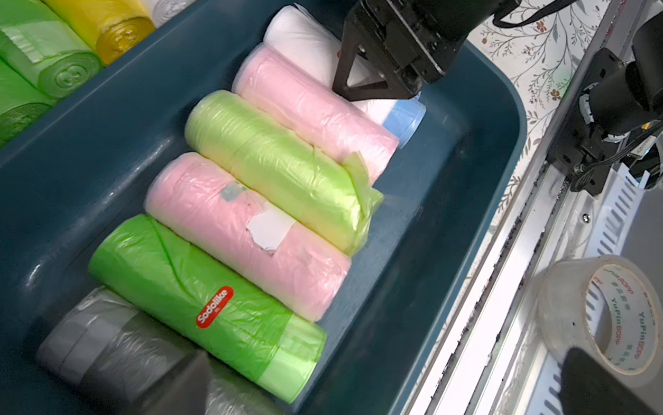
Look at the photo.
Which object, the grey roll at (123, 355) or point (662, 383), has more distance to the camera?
Point (662, 383)
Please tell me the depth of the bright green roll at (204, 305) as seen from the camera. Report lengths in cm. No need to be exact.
23 centimeters
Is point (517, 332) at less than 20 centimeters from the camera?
No
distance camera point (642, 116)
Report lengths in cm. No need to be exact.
31 centimeters
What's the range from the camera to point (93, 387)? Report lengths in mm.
222 millimeters
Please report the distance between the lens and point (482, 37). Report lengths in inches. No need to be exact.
15 inches
